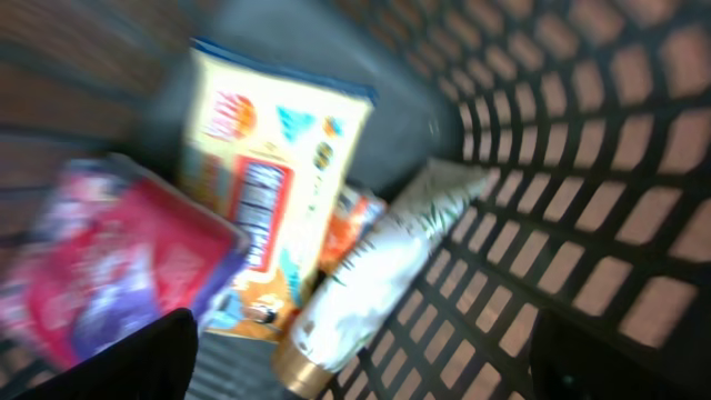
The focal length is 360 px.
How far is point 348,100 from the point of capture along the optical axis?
28.5cm

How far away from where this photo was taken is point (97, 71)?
0.634 ft

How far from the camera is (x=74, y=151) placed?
0.710 ft

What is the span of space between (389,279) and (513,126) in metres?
0.141

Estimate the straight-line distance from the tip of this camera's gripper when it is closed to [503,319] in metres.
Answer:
0.124

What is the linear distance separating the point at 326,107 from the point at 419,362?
19.3 cm

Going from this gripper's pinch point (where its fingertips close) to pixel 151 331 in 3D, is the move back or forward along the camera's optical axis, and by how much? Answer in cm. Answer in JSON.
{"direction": "back", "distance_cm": 1.9}

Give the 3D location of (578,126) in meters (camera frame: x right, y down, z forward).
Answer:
(0.125, -0.043, 0.203)

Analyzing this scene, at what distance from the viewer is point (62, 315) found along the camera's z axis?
22.4 cm

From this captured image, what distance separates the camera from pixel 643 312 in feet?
0.442

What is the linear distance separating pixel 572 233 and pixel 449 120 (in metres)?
0.166

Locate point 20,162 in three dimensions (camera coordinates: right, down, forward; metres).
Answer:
(-0.172, -0.020, 0.182)

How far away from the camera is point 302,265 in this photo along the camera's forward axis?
0.945ft

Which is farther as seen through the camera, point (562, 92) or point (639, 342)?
point (562, 92)

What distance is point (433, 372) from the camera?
208 mm

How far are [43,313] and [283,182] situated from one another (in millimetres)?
174

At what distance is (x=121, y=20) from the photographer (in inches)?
7.36

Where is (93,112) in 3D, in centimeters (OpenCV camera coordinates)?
(-15.6, -5.2, 21.1)

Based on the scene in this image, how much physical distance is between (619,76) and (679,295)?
0.341ft

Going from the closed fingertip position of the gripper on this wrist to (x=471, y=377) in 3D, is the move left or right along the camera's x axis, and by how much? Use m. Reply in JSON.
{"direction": "right", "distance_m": 0.060}

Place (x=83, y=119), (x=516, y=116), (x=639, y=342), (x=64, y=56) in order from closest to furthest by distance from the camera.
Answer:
1. (x=639, y=342)
2. (x=64, y=56)
3. (x=83, y=119)
4. (x=516, y=116)

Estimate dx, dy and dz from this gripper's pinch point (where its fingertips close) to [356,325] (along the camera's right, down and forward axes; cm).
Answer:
(-0.1, 5.9, 17.4)

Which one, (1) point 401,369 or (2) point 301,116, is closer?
(1) point 401,369

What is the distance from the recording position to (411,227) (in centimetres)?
27.1

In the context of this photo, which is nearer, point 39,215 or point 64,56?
point 64,56

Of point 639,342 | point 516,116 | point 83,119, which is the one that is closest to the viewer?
point 639,342

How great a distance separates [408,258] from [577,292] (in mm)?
122
